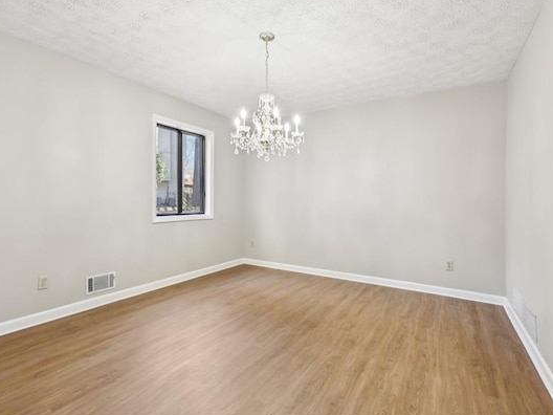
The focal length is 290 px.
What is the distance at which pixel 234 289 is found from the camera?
164 inches

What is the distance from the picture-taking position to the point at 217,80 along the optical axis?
3742 mm

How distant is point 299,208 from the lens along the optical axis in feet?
17.0

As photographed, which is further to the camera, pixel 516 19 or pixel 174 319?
pixel 174 319

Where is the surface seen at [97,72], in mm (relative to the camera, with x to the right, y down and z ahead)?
(-2102, -1590, 3499)

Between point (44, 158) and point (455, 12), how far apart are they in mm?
4071

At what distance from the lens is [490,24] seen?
2.40 m

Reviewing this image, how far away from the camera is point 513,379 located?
1.98m

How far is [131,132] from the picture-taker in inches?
152

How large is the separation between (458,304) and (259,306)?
250 cm

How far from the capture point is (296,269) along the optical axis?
5182 mm

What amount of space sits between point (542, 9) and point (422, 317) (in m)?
2.98

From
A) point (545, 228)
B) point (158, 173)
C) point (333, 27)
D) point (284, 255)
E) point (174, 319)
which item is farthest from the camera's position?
point (284, 255)

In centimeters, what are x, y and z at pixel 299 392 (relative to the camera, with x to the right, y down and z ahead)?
(15, 124, 191)

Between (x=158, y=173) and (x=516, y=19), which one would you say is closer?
(x=516, y=19)

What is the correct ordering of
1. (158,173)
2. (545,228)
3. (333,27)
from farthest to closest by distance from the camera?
1. (158,173)
2. (333,27)
3. (545,228)

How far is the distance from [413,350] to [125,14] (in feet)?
12.4

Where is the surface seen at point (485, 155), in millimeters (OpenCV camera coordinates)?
(2704, -669, 3572)

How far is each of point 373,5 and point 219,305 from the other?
3.41 meters

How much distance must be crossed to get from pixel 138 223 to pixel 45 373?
6.76ft

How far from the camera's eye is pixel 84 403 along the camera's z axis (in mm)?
1852

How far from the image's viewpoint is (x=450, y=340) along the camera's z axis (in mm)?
2599

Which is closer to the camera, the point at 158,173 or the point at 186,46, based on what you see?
the point at 186,46
